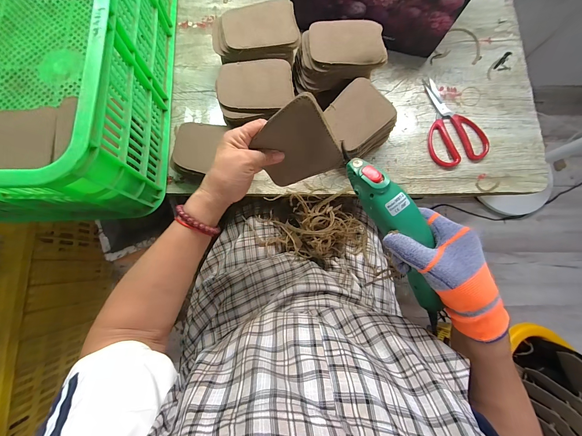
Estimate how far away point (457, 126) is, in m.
0.479
